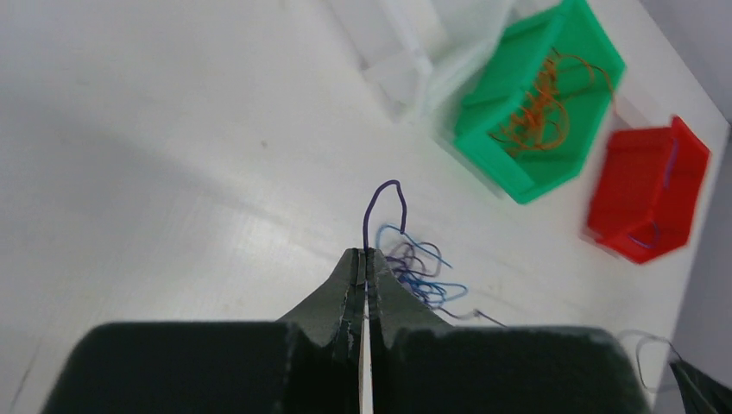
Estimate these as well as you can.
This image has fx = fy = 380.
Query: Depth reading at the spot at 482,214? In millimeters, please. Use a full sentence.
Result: The depth of the spot at 482,214 is 433 millimetres.
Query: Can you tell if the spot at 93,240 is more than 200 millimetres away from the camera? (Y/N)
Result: Y.
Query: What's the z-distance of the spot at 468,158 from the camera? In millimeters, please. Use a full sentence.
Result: The distance from the camera to the spot at 468,158 is 416 millimetres.
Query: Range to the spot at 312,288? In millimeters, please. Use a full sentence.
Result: The distance from the camera to the spot at 312,288 is 342 millimetres.
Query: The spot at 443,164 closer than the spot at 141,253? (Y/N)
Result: N.
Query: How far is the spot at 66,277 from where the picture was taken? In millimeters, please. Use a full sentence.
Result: Looking through the camera, the spot at 66,277 is about 258 millimetres away.
